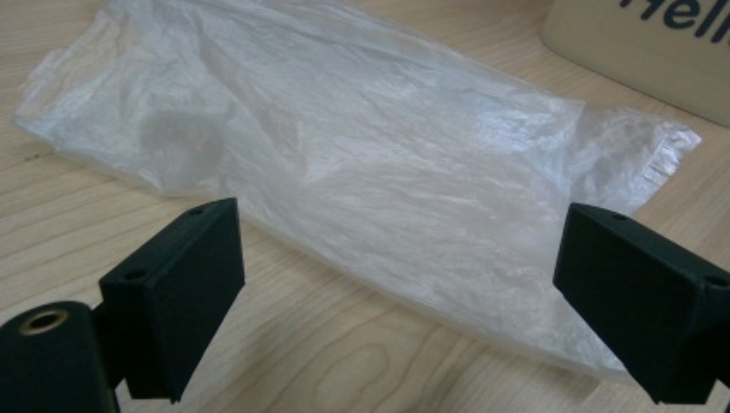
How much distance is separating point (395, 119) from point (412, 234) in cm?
6.7

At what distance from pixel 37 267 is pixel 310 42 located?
169 mm

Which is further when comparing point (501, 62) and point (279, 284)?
point (501, 62)

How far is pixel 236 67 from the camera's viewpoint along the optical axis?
192mm

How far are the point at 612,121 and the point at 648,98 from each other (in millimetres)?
57

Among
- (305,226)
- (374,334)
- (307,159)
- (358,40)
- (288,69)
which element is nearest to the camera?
(374,334)

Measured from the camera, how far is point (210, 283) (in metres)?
0.080

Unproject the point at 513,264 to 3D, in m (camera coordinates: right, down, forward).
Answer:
(0.055, 0.021, 0.138)

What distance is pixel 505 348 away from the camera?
0.387 ft

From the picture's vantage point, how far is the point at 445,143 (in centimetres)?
17.6

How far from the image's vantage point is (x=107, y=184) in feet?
0.451

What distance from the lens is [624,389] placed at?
0.115 meters

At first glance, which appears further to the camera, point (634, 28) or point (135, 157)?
point (634, 28)

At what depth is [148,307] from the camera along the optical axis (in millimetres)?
60

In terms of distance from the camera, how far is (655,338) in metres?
0.068

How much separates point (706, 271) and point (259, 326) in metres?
0.106

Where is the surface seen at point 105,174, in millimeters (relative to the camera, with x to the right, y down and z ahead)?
(-98, -12, 140)
